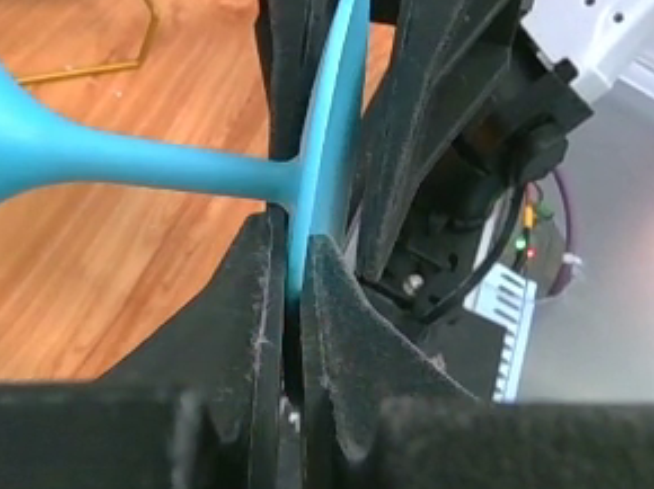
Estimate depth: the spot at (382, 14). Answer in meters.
0.220 m.
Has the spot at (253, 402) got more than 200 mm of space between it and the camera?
No.
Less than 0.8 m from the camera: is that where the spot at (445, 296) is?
Yes.
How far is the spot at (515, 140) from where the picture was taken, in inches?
19.7 in.
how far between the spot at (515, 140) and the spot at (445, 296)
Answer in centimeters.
10.7 cm.
